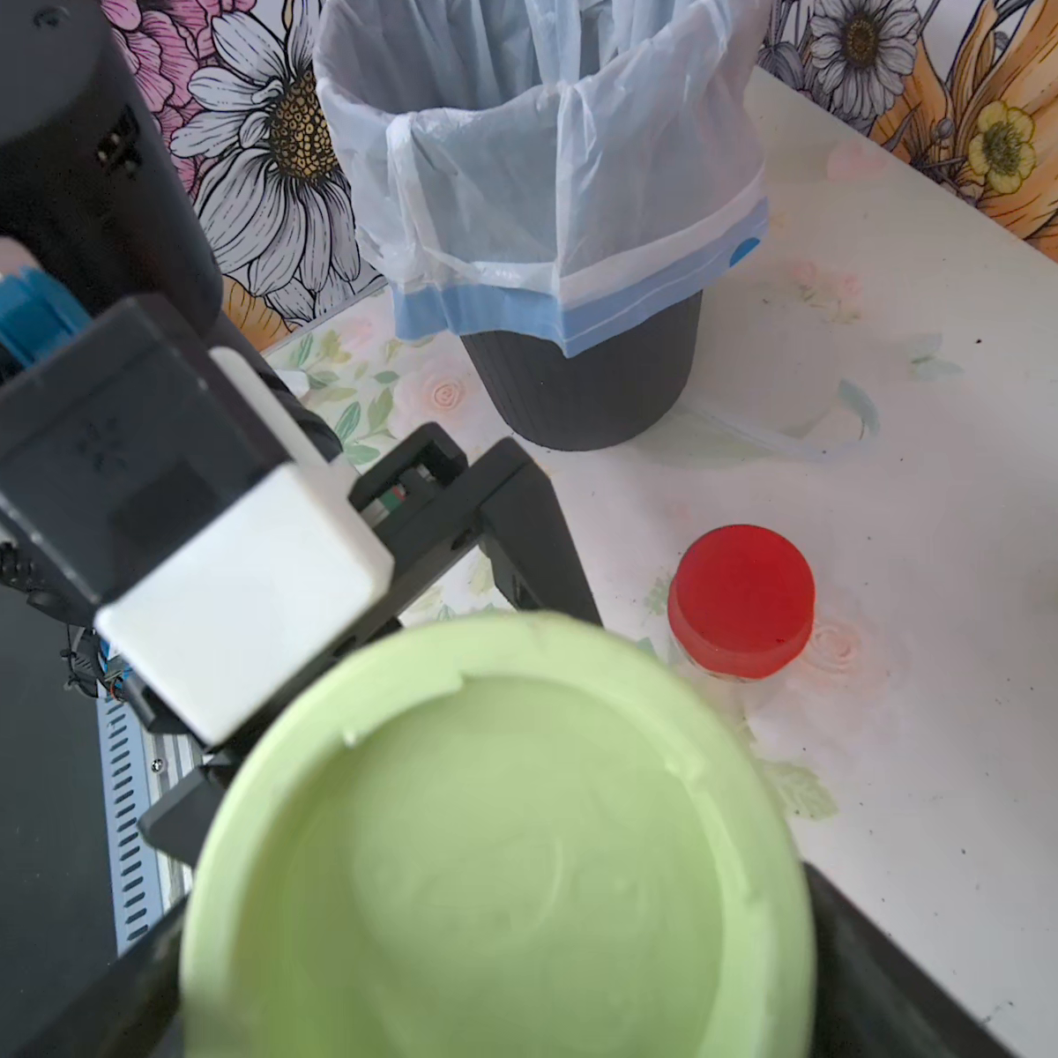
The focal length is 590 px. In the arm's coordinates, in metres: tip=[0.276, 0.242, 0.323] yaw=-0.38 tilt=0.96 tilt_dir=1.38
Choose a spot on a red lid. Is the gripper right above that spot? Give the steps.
Red lid: pixel (744, 592)
Spot straight below the gripper: (512, 891)
Gap right in the picture ≈ 0.071 m
Gap up in the picture ≈ 0.120 m
Picture right, in the arm's axes = (cos(yaw), sin(yaw)) = (cos(-0.38), sin(-0.38)) = (0.929, -0.371)
Picture up, in the arm's axes = (-sin(yaw), cos(yaw)) = (0.371, 0.929)
Move = gap right × picture right + gap up × picture up = 0.071 × (0.929, -0.371) + 0.120 × (0.371, 0.929) = (0.110, 0.085) m
Target = tip + move = (0.276, 0.242) + (0.110, 0.085) = (0.386, 0.327) m
Length of the move = √(0.110² + 0.085²) = 0.139 m
Lined up (within 0.02 m)? 0.139 ≥ 0.02, so no
